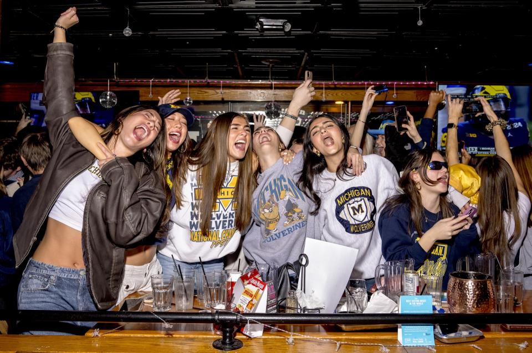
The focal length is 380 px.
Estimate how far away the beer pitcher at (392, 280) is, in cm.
196.5
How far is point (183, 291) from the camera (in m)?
1.98
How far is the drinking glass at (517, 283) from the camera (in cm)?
202.1
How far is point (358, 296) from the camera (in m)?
1.93
